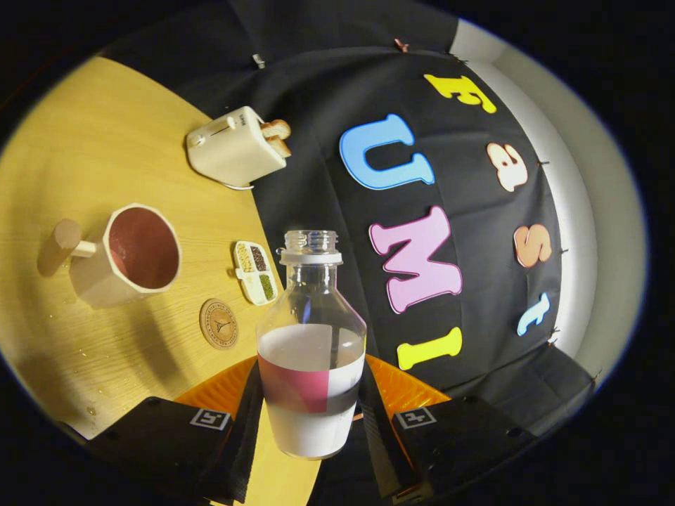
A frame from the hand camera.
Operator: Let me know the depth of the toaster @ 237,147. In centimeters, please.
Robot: 36.2 centimetres
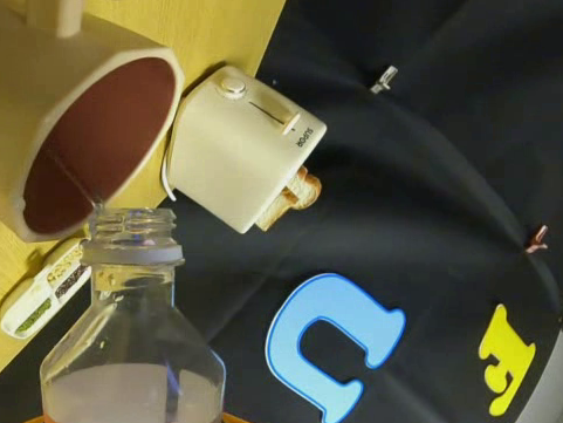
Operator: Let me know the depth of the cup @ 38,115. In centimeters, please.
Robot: 6.5 centimetres
